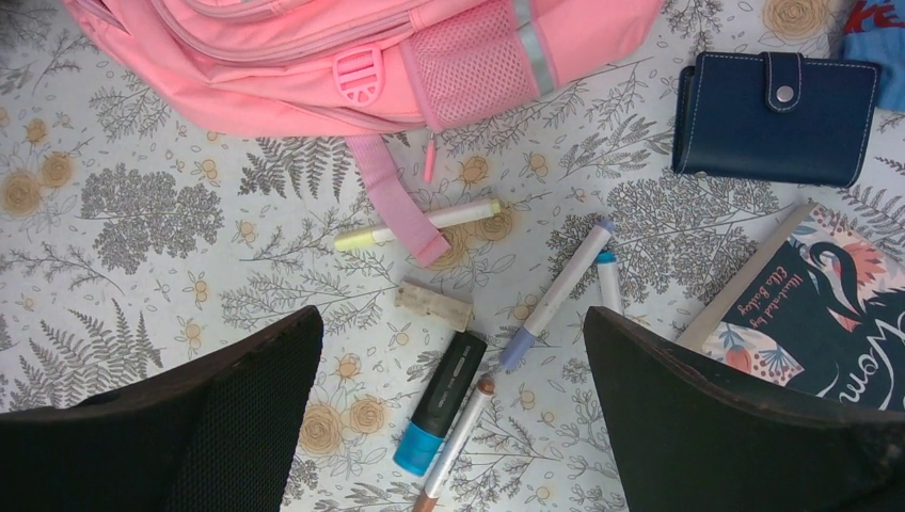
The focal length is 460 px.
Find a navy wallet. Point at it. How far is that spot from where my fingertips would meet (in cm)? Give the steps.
Where the fingertips would meet: pixel (454, 318), depth ≈ 14.9 cm
Navy wallet: pixel (774, 116), depth ≈ 28.5 cm
Forward = object depth − fingertip depth = 28.5 − 14.9 = 13.6 cm
Right of the fingertips ≈ 19.9 cm
Down from the fingertips ≈ -10.9 cm
Total distance = √(forward² + right² + down²) = √(13.6² + 19.9² + (-10.9)²) = 26.5 cm
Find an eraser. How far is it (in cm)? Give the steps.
Position in the image: (435, 303)
Opposite edges: (397, 290), (469, 319)
Size in the image = √((469 − 397)² + (319 − 290)²) = 78 px
True size ≈ 5.4 cm
Depth = focal length × true size / size in the image = 460 × 5.4 / 78 = 31.8 cm
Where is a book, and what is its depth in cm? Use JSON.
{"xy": [822, 309], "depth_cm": 27.4}
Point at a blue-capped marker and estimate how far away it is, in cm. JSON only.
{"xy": [439, 411], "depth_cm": 32.2}
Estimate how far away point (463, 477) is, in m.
0.336
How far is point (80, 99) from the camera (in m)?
0.381
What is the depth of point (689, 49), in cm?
31.0
